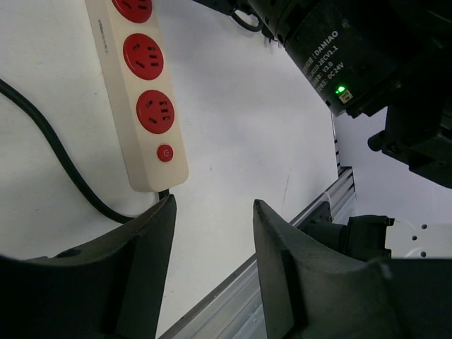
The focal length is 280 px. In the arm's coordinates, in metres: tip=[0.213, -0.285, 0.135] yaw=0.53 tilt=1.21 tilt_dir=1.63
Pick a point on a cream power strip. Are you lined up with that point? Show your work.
Cream power strip: at (126, 30)
Where the gripper would land if lowered straight down: (104, 200)
Error right in the image: about -0.009 m (measured in the arm's xy plane; from this camera angle, the point appears right of the landing spot)
Error up in the image: about 0.131 m
Image right, in the arm's axes = (cos(yaw), sin(yaw)) = (cos(0.53), sin(0.53)) = (0.863, 0.506)
Image up, in the arm's axes = (-sin(yaw), cos(yaw)) = (-0.506, 0.863)
Move = error right * image right + error up * image up = -0.009 * (0.863, 0.506) + 0.131 * (-0.506, 0.863) = (-0.074, 0.108) m
New position = tip + move = (0.213, -0.285) + (-0.074, 0.108) = (0.139, -0.177) m
Distance to move = sqrt((-0.074)^2 + 0.108^2) = 0.131 m
Lined up (within 0.02 m)? 0.131 >= 0.02, so no
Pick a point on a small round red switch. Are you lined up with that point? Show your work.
Small round red switch: at (165, 153)
Where the gripper would land if lowered straight down: (104, 200)
Error right in the image: about 0.035 m
Error up in the image: about 0.041 m
Image right, in the arm's axes = (cos(yaw), sin(yaw)) = (cos(0.53), sin(0.53)) = (0.863, 0.506)
Image up, in the arm's axes = (-sin(yaw), cos(yaw)) = (-0.506, 0.863)
Move = error right * image right + error up * image up = 0.035 * (0.863, 0.506) + 0.041 * (-0.506, 0.863) = (0.009, 0.053) m
New position = tip + move = (0.213, -0.285) + (0.009, 0.053) = (0.222, -0.232) m
Distance to move = sqrt(0.009^2 + 0.053^2) = 0.054 m
Lined up (within 0.02 m)? 0.054 >= 0.02, so no
